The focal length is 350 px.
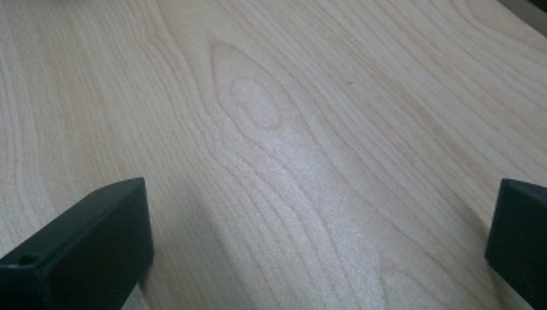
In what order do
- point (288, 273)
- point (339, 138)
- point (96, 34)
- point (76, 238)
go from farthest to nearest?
point (96, 34) → point (339, 138) → point (288, 273) → point (76, 238)

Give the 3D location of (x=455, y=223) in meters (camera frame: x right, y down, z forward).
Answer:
(0.057, 0.022, 0.107)

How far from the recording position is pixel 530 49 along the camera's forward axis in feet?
0.461

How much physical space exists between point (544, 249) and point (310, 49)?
0.108m

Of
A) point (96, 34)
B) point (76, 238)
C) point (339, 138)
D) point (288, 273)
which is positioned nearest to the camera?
point (76, 238)

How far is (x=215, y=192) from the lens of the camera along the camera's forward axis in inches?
4.58

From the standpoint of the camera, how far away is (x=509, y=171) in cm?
11.5

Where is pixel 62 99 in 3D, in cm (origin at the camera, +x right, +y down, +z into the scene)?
(-8.2, -2.1, 13.9)

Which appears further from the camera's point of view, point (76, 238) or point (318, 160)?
point (318, 160)

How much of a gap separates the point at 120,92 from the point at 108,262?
87 mm

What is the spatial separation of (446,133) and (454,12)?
0.214 ft

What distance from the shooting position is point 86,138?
0.425ft

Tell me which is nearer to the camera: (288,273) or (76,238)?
(76,238)

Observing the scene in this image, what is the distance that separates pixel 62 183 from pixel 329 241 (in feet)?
0.301

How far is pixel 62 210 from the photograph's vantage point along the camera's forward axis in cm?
11.4

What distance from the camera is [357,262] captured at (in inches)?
4.05

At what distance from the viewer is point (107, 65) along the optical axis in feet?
0.481

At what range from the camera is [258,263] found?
0.104 metres

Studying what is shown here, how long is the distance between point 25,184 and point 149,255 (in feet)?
0.195

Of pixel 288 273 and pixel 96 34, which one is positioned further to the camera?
pixel 96 34

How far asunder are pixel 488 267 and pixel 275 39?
0.376ft

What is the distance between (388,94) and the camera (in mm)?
133

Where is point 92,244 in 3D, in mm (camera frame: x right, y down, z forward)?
(-33, 17, 65)
